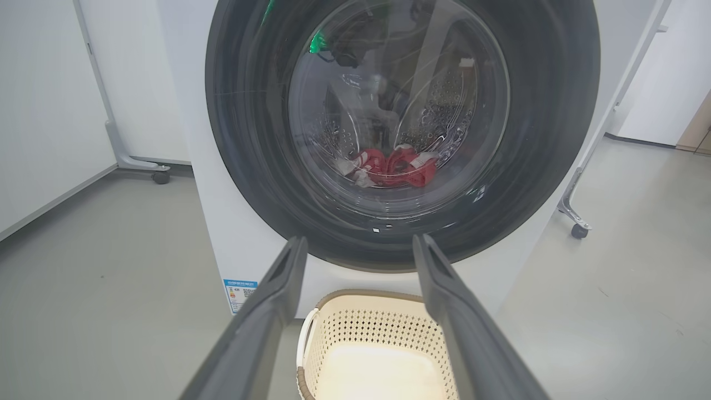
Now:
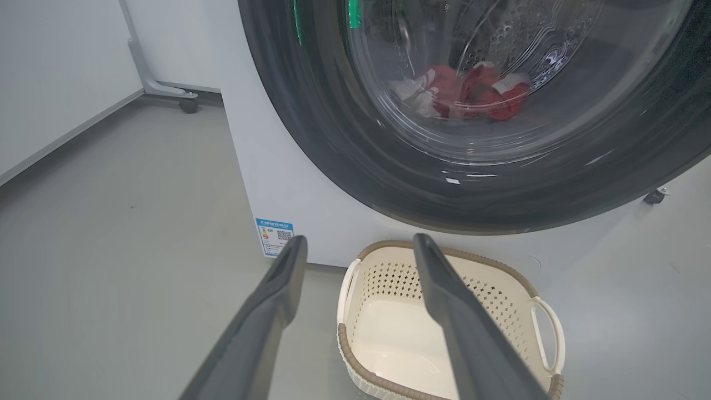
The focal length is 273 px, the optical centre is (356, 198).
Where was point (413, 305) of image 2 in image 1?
[373, 348]
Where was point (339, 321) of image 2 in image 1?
[298, 365]
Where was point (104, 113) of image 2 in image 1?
[78, 188]
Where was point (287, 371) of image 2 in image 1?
out of view
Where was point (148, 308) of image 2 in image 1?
[118, 376]
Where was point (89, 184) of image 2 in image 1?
[59, 257]
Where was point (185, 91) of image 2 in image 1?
[158, 164]
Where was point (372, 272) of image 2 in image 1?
[331, 320]
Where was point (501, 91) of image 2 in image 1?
[415, 165]
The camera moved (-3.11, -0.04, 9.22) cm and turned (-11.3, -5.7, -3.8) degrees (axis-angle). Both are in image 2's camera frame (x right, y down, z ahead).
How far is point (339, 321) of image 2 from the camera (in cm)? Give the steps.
Match in image 1: (298, 365)
Lens distortion: small
Corrected for the turn = (298, 365) rotated by (11.3, 5.7, 3.8) degrees = (322, 293)
Parallax in y = 293 - 321 = -28 px
Pixels from centre = 293 - 198 = 95 px
Depth = (focal length · move down - pixels from centre · move ahead) / parallax = (273 · (-0.04) - 95 · 9.22) / (-28) = (-10.92 - 875.9) / (-28) = -886.82 / (-28) = 31.7 cm
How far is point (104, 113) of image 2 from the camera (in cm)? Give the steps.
Match in image 1: (78, 188)
Lens distortion: too large to triangulate
Depth by eye ≈ 76.8 cm
